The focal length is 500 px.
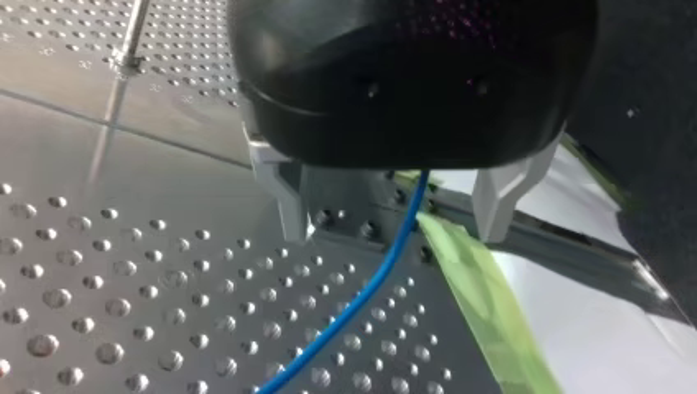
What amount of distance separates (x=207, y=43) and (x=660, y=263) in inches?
19.34

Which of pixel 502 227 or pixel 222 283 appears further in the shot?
pixel 222 283

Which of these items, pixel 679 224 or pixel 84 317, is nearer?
pixel 84 317

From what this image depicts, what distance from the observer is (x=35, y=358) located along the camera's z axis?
0.514ft

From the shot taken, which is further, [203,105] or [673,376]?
[673,376]

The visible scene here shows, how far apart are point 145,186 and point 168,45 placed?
0.558 feet

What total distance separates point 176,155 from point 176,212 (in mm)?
48

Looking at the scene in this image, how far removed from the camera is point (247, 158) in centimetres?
30.3

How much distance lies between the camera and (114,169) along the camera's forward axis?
239mm

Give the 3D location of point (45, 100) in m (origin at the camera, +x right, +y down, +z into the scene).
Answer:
(-0.156, -0.056, 0.253)

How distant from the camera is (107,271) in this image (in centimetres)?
19.4

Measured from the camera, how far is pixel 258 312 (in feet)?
0.707

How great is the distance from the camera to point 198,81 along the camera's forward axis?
345mm

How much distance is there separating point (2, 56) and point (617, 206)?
2.086 feet

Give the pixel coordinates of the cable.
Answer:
(387,271)

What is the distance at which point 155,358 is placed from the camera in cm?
17.7

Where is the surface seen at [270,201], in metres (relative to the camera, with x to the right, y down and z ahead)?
(-0.047, -0.006, 0.282)

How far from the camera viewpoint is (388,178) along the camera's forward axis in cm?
37.6
